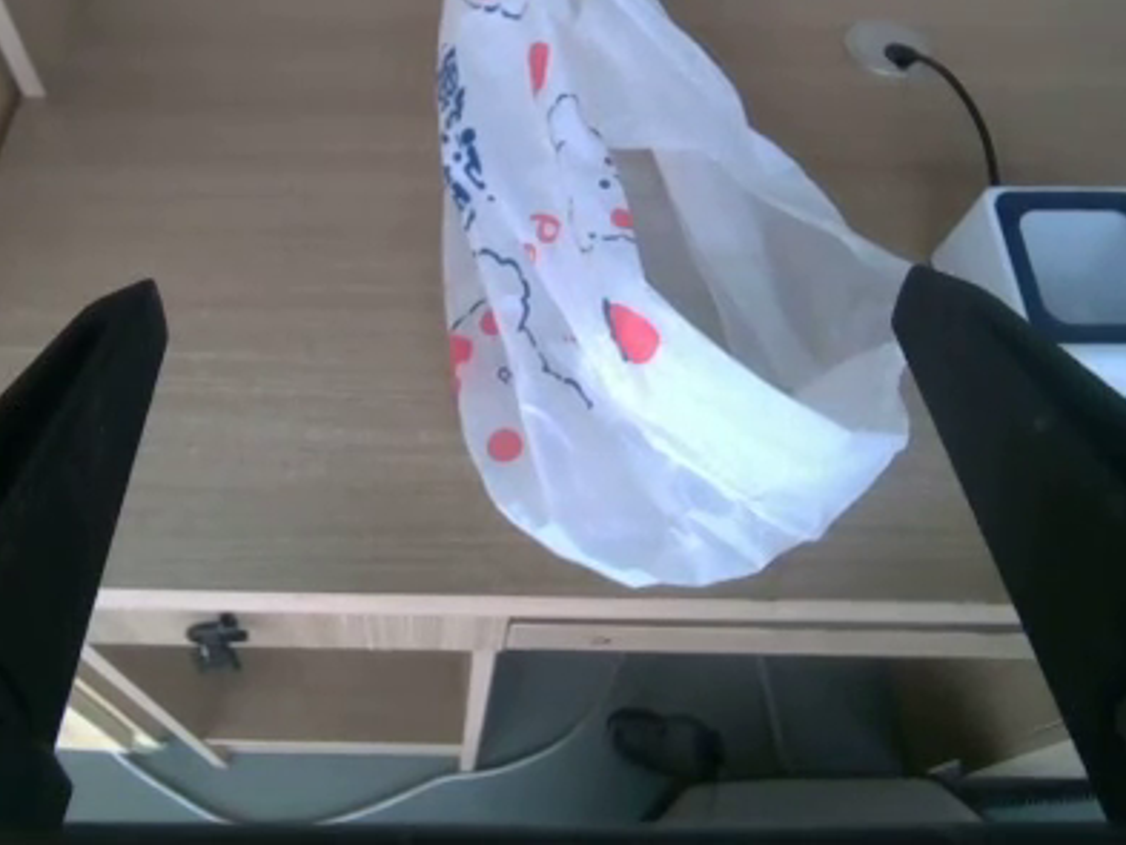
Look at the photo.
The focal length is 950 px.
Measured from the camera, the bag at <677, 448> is 15.7 inches away.
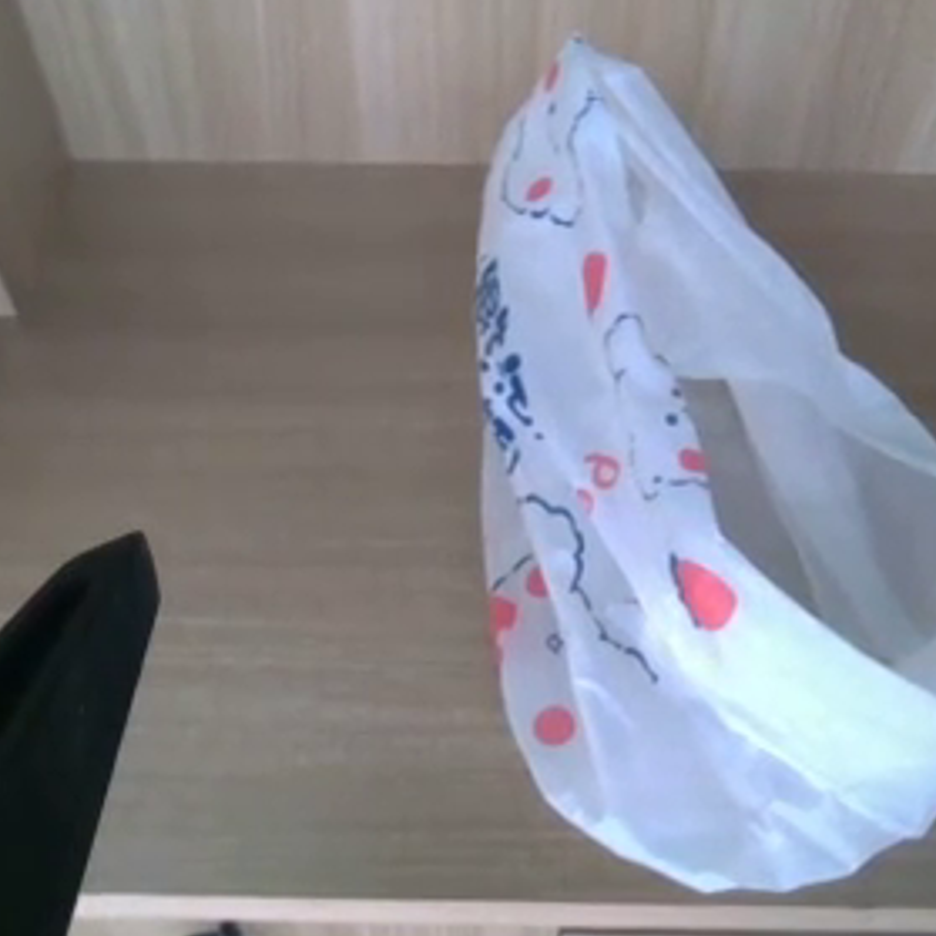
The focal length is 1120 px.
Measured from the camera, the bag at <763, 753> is 16.1 inches away.
